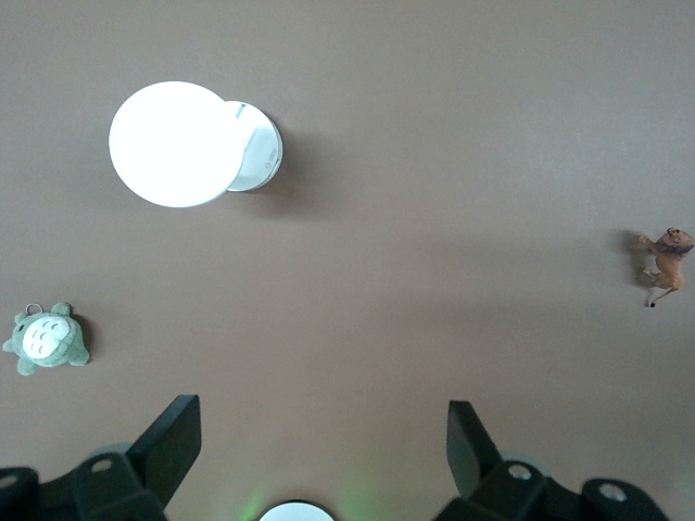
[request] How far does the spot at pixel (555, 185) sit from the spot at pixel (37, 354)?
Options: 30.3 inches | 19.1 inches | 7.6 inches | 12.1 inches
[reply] 30.3 inches
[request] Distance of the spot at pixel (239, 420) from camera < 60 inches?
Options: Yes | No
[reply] Yes
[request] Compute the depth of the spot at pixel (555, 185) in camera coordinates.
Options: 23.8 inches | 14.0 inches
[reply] 23.8 inches
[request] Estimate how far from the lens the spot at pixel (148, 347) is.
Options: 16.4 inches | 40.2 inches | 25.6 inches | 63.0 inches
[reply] 25.6 inches
